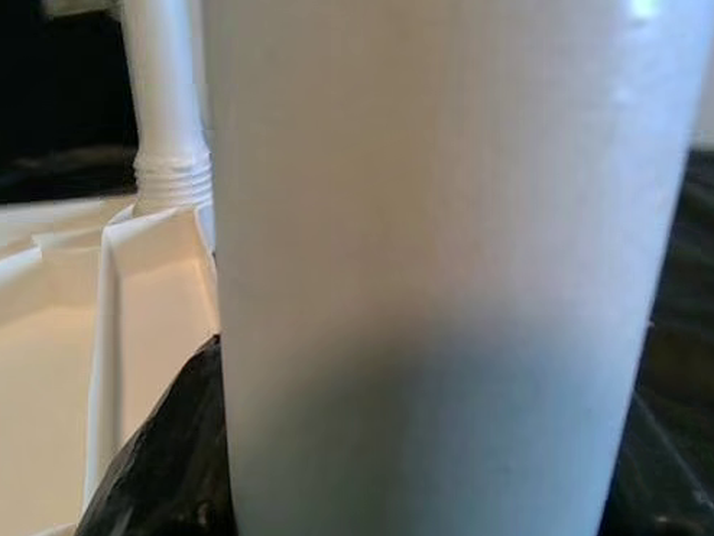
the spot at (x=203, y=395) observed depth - 0.067 meters
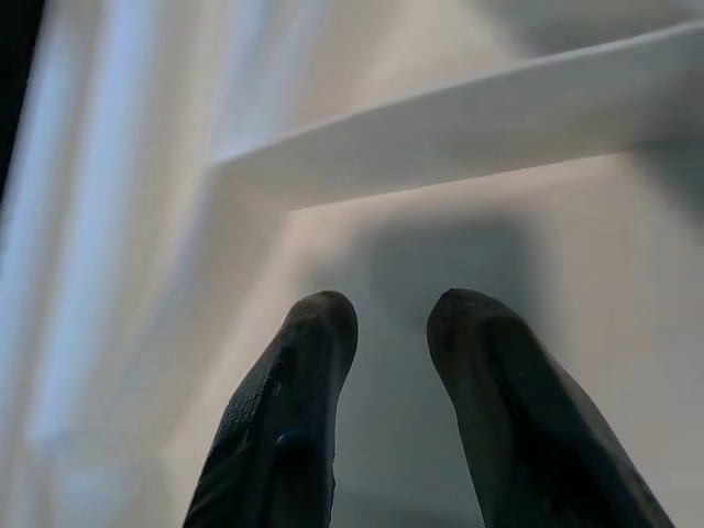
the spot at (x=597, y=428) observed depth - 0.060 meters
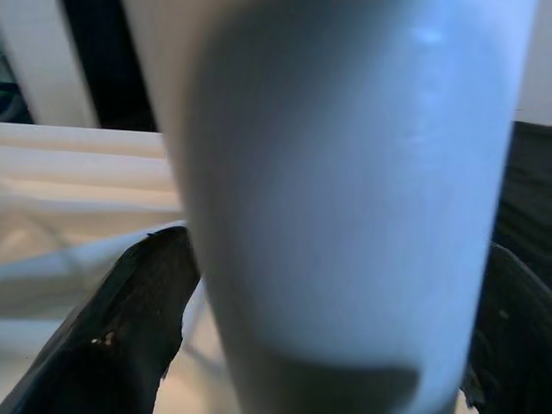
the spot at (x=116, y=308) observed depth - 0.062 meters
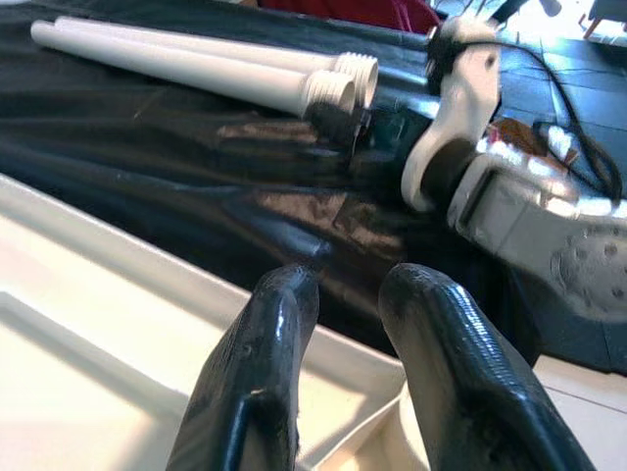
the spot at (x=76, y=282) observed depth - 0.210 meters
